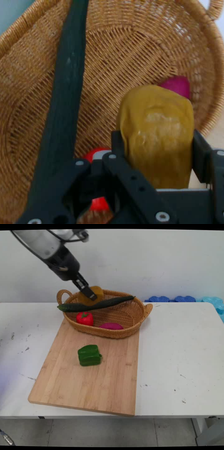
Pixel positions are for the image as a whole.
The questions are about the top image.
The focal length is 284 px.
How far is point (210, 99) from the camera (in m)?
0.35
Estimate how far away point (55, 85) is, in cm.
32.6
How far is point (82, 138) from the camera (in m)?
0.39
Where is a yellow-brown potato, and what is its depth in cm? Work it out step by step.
Position in the image: (158, 131)
Edges: (121, 132), (193, 132)
Size in pixels = 193 - 121 = 72 px
Actual size ~ 4.3 cm
Distance = focal length * actual size / size in pixels = 284 * 4.3 / 72 = 17.0 cm
